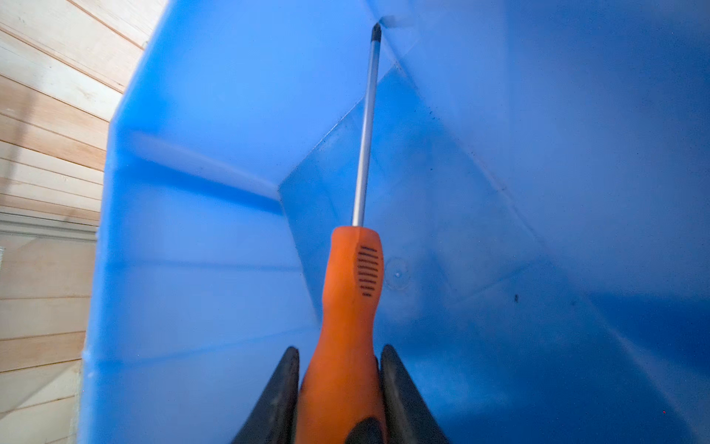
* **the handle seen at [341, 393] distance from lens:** 6.8 cm
